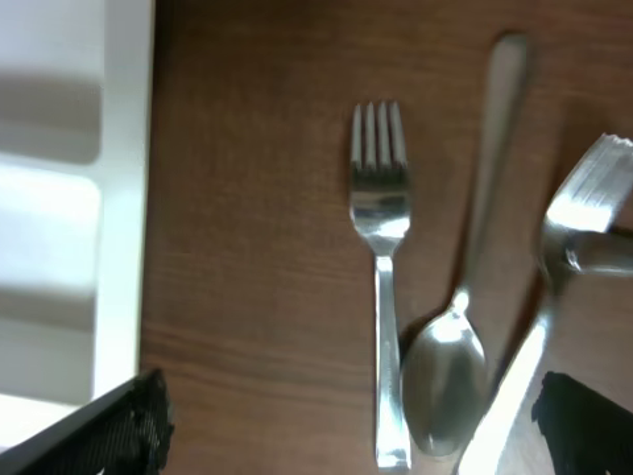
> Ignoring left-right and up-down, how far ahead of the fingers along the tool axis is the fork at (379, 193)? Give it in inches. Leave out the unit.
4.8
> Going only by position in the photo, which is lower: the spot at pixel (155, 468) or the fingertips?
the spot at pixel (155, 468)
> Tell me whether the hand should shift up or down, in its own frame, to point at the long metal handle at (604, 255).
down
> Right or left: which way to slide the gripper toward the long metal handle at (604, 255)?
right
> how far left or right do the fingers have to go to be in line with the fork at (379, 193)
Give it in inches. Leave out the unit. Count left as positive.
-0.4
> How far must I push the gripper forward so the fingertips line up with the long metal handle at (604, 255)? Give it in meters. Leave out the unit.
0.108
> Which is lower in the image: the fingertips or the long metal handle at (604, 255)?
the fingertips
